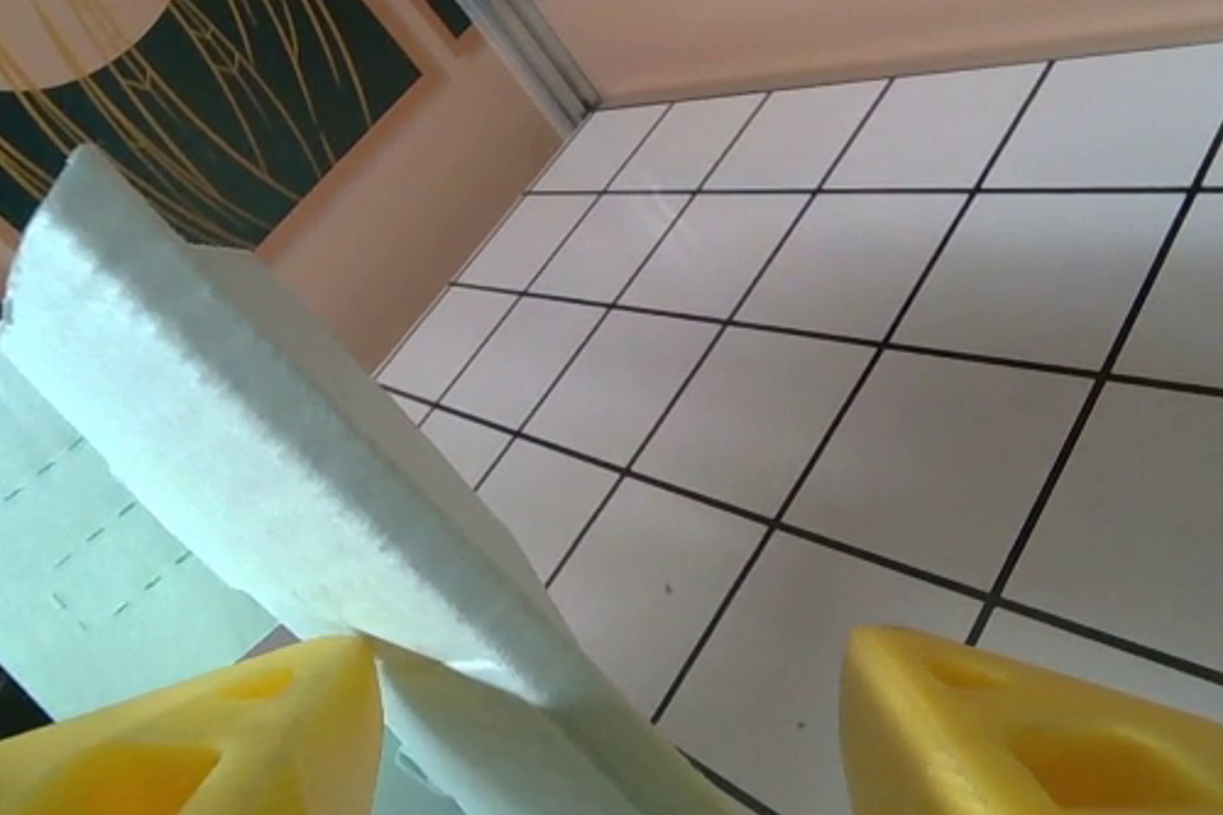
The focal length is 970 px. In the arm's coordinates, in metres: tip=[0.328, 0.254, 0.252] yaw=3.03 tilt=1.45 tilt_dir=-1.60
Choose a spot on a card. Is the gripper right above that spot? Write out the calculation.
Card: at (172, 414)
Where the gripper would land: (607, 682)
Offset right in the image ≈ -0.020 m
Offset up in the image ≈ 0.012 m
Image right, in the arm's axes = (cos(yaw), sin(yaw)) = (cos(3.03), sin(3.03)) = (-0.994, 0.111)
Image up, in the arm's axes = (-sin(yaw), cos(yaw)) = (-0.111, -0.994)
Move = offset right * image right + offset up * image up = -0.020 * (-0.994, 0.111) + 0.012 * (-0.111, -0.994) = (0.019, -0.014) m
New position = tip + move = (0.328, 0.254) + (0.019, -0.014) = (0.347, 0.240) m
Length of the move = sqrt(0.019^2 + (-0.014)^2) = 0.024 m
Lined up (within 0.02 m)? 0.024 >= 0.02, so no
